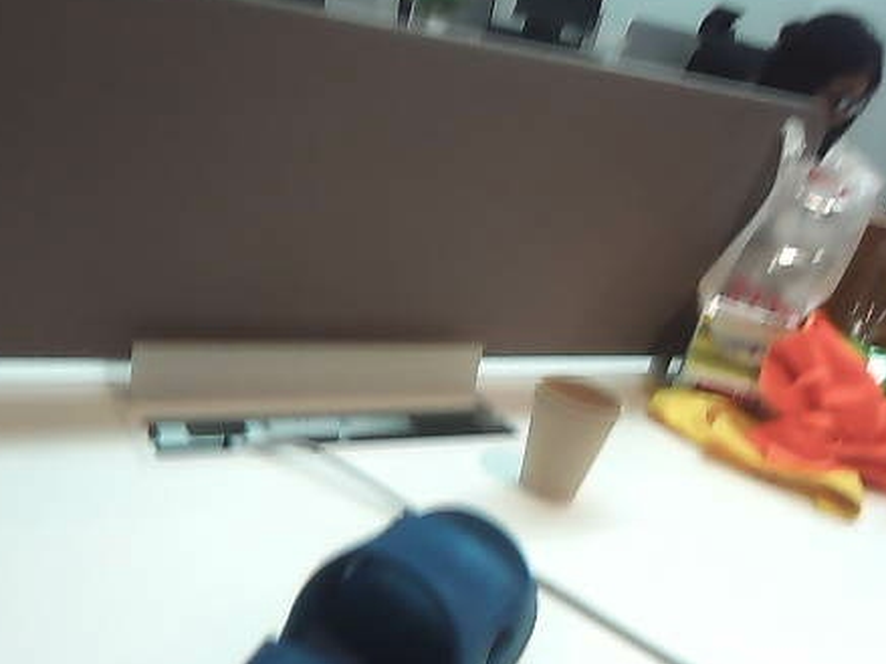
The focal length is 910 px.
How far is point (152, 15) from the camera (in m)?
0.676
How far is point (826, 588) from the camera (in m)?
0.783
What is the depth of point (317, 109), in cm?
76.8
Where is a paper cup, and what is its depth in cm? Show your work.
Position in the image: (574, 414)
Edges: (530, 488), (588, 382)
Apparent size = sqrt((588 - 530)**2 + (488 - 382)**2) = 121 px
True size ~ 10.8 cm
Depth = focal length * true size / apparent size = 910 * 10.8 / 121 = 81.2 cm
